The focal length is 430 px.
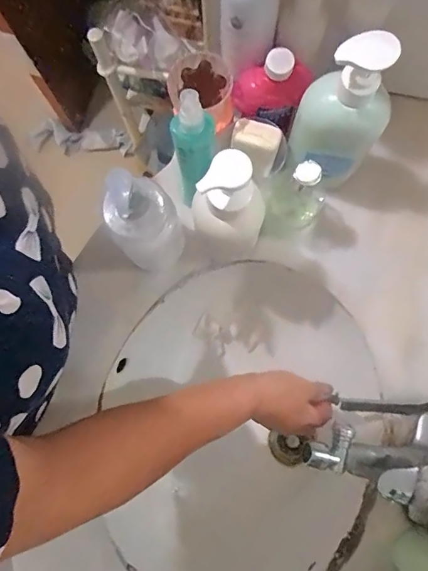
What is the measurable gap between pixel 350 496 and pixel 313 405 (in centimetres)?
24.7

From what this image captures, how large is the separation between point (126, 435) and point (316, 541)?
0.386m

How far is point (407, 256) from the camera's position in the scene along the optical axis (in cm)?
55.6

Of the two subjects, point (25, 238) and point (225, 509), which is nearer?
point (25, 238)

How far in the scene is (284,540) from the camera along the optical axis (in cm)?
59.8

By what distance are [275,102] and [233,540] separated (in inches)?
22.39

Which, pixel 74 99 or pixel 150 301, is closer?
pixel 150 301

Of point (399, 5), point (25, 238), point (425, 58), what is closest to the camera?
point (25, 238)

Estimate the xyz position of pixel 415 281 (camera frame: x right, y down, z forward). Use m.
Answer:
(0.259, -0.005, 0.551)

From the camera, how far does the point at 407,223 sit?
22.15 inches

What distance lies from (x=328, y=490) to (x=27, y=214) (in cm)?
57.2

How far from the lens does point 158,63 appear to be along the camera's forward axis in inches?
39.54

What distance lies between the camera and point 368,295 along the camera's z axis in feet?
1.789

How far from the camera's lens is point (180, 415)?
0.405 meters

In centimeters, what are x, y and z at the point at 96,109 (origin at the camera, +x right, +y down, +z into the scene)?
(-37.9, -56.7, 138.1)

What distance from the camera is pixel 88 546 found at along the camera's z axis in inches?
20.08

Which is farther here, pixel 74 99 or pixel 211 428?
pixel 74 99

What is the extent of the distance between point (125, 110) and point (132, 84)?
74mm

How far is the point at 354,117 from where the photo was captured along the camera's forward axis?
412mm

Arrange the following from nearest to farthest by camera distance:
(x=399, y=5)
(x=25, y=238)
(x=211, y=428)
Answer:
(x=25, y=238), (x=211, y=428), (x=399, y=5)

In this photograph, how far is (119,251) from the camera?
1.768ft

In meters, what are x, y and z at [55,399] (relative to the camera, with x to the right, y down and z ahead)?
(-0.184, 0.132, 0.497)

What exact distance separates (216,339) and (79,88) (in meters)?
1.040
